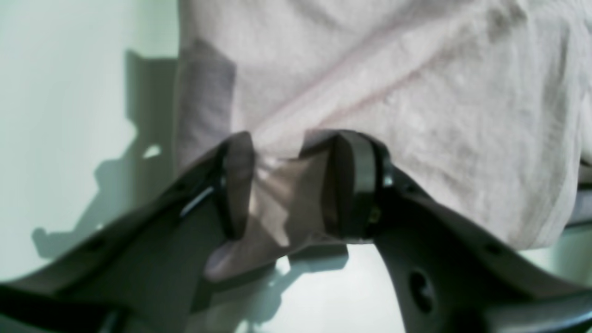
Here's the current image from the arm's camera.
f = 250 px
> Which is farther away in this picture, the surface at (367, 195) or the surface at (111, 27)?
the surface at (111, 27)
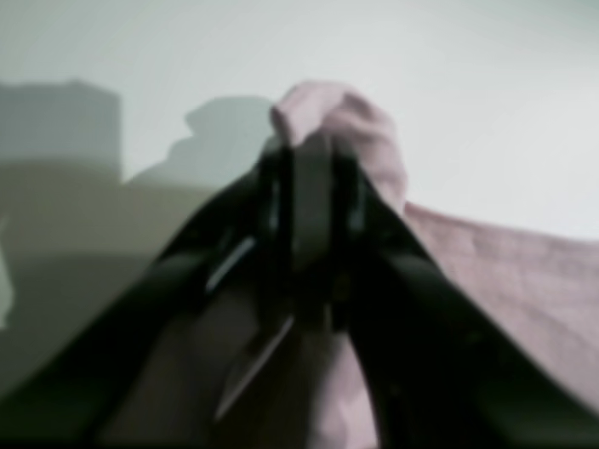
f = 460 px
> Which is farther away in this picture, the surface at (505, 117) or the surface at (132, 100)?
the surface at (505, 117)
